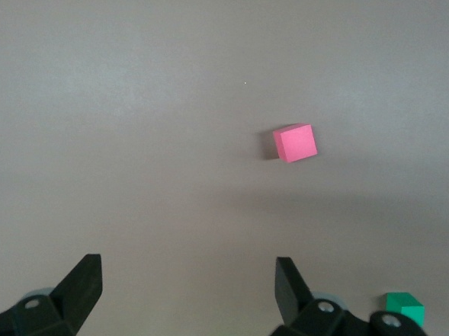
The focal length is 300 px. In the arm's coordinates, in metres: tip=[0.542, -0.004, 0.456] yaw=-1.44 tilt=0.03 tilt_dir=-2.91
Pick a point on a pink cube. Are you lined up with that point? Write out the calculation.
Pink cube: pixel (295, 141)
Spot straight below the gripper: (202, 166)
Error right in the image ≈ 0.177 m
Error up in the image ≈ 0.051 m
Image right, in the arm's axes = (cos(yaw), sin(yaw)) = (cos(-1.44), sin(-1.44)) = (0.130, -0.991)
Image up, in the arm's axes = (-sin(yaw), cos(yaw)) = (0.991, 0.130)
Move = error right × image right + error up × image up = 0.177 × (0.130, -0.991) + 0.051 × (0.991, 0.130) = (0.074, -0.169) m
New position = tip + move = (0.542, -0.004) + (0.074, -0.169) = (0.616, -0.173) m
Length of the move = √(0.074² + (-0.169)²) = 0.184 m
Lined up (within 0.02 m)? 0.184 ≥ 0.02, so no
